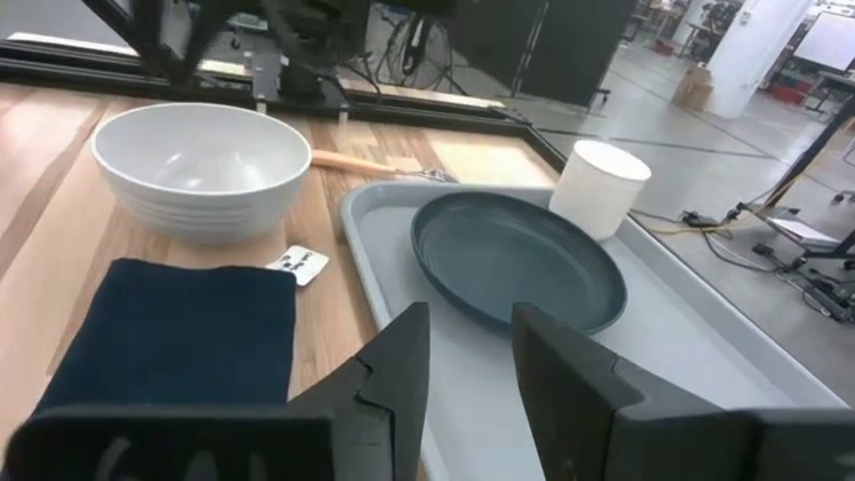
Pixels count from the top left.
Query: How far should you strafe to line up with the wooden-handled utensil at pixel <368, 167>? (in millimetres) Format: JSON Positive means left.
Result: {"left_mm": 81}
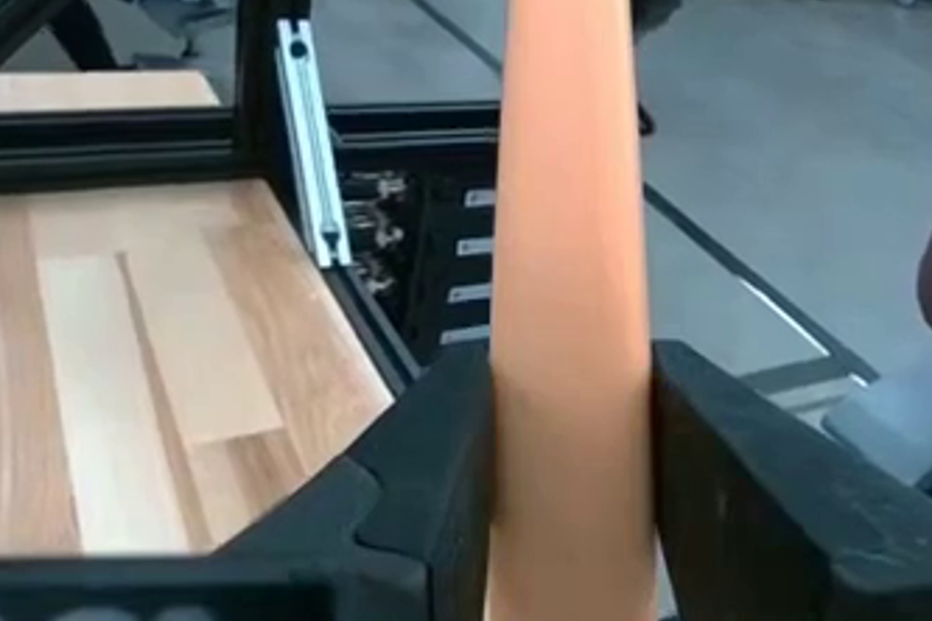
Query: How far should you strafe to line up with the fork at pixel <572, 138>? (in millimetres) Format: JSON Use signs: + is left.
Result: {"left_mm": 1}
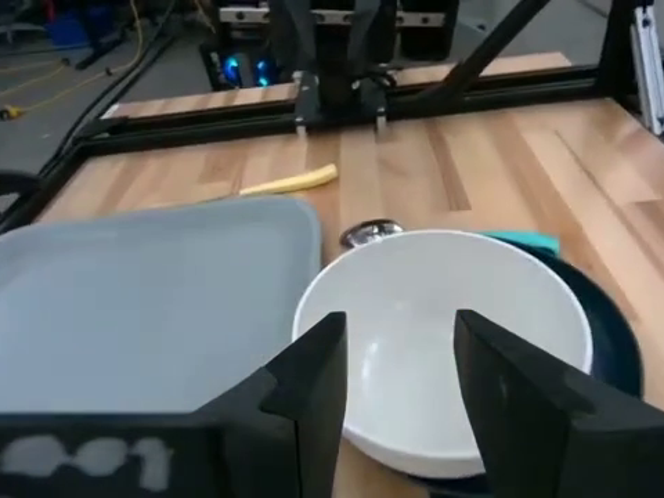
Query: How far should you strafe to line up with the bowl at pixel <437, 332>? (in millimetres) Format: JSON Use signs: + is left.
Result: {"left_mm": -38}
